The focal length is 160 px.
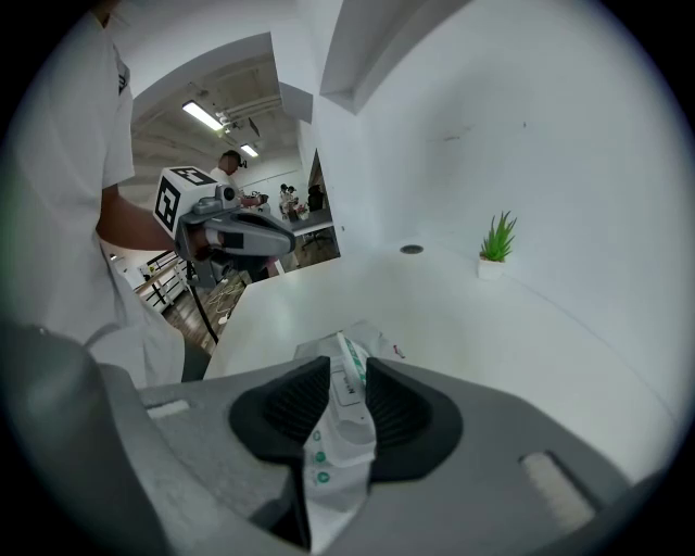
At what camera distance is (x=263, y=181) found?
462.0cm

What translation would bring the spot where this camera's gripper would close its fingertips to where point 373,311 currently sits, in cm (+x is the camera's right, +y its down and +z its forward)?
(5.1, 0.6, 17.4)

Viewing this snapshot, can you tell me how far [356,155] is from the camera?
29.64 inches

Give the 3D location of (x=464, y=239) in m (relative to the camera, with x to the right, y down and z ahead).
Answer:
(0.298, -0.098, 0.364)

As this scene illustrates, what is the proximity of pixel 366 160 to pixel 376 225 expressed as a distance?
36.6 centimetres

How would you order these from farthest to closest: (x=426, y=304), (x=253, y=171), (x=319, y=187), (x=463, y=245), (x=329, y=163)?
(x=253, y=171) > (x=319, y=187) > (x=329, y=163) > (x=463, y=245) > (x=426, y=304)

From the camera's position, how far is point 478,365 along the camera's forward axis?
0.15 metres

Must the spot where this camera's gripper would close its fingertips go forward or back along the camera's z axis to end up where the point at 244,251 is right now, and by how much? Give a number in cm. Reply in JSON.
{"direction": "forward", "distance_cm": 5.4}

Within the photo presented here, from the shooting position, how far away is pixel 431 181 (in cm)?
40.2

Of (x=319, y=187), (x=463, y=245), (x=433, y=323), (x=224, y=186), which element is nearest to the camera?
(x=224, y=186)

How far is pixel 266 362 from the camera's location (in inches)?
8.74

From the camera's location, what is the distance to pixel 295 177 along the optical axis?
4839mm

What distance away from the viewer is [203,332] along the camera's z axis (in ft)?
5.63

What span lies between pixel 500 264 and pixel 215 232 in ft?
1.46

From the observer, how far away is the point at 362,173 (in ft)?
2.62

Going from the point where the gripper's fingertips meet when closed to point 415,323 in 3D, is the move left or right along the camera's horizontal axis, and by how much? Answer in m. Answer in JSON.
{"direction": "right", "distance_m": 0.111}

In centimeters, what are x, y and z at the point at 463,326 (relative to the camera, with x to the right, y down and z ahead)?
(17.0, 7.2, 20.8)

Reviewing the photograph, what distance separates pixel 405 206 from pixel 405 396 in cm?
63.9

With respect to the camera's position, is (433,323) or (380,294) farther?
(380,294)

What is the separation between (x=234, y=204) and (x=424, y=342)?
319 millimetres

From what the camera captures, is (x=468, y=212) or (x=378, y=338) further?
(x=468, y=212)

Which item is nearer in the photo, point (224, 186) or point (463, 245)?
point (224, 186)

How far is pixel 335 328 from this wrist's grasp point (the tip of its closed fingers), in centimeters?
15.9

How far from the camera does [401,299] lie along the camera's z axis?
291 millimetres

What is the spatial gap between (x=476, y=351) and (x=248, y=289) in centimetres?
56.0

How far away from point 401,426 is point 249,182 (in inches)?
251.25

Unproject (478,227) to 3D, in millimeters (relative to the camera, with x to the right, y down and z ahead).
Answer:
(299, -115, 309)
